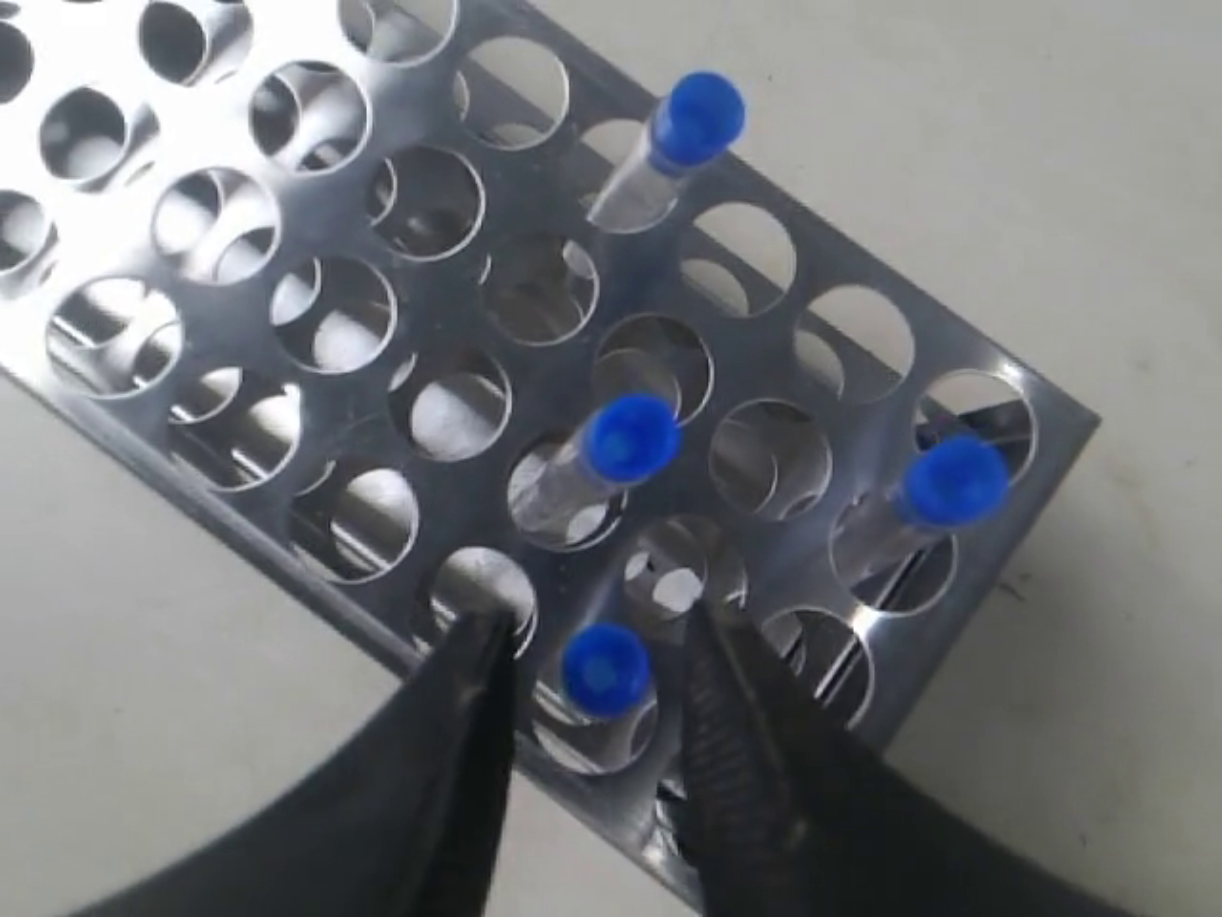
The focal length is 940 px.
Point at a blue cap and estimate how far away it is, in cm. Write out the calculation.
Pixel: (604, 663)
Opposite edges: (606, 625), (606, 717)
Span in pixels = 717 - 625 = 92 px
True span ≈ 1.4 cm
Distance = focal length · true span / span in pixels = 940 · 1.4 / 92 = 14.3 cm
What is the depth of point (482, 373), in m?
0.17
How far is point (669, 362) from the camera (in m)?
0.17
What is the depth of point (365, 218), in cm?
17.0
